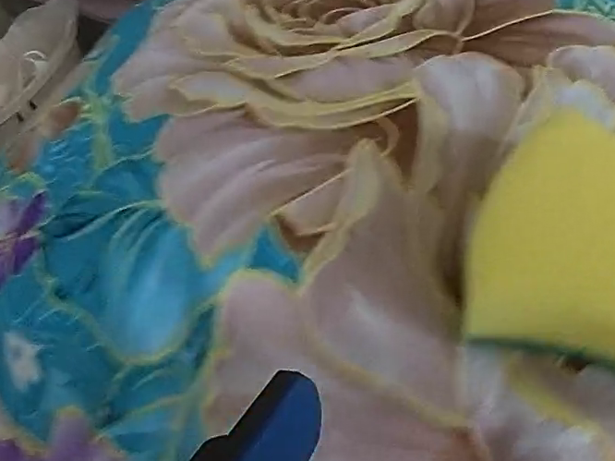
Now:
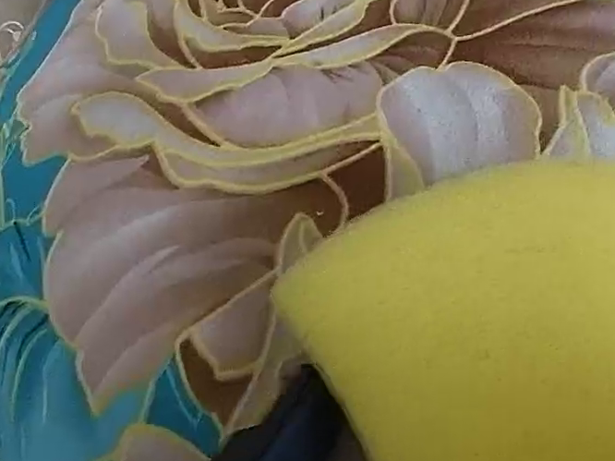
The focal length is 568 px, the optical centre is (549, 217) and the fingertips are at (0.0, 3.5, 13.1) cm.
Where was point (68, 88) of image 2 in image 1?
[163, 71]
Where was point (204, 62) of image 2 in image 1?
[282, 52]
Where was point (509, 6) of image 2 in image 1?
[498, 17]
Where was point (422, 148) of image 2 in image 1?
[445, 102]
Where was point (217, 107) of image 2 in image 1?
[296, 80]
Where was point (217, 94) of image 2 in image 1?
[295, 72]
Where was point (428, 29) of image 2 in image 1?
[443, 33]
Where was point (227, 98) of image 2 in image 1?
[303, 74]
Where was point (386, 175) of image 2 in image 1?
[420, 116]
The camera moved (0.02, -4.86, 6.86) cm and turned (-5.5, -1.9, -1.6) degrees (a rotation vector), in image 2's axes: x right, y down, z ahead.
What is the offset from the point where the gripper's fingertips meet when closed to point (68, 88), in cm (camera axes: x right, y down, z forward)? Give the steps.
Match in image 1: (163, 71)
Lens distortion: too large to triangulate
Depth ≈ 14.4 cm
Right of the camera ≈ -17.1 cm
Down from the camera ≈ -4.6 cm
From the fingertips = (right, down, depth) - fingertips = (-17.1, -4.6, 14.4) - (0.0, 3.5, 13.1) = (-17.1, -8.1, 1.3) cm
Would closing now pinch that exact spot? no
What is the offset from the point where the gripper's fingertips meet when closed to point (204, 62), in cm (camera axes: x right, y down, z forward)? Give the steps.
Match in image 1: (282, 52)
Lens distortion: too large to triangulate
Depth ≈ 15.1 cm
Right of the camera ≈ -10.9 cm
Down from the camera ≈ -4.9 cm
From the fingertips = (right, down, depth) - fingertips = (-10.9, -4.9, 15.1) - (0.0, 3.5, 13.1) = (-10.9, -8.4, 2.0) cm
Would closing now pinch that exact spot? no
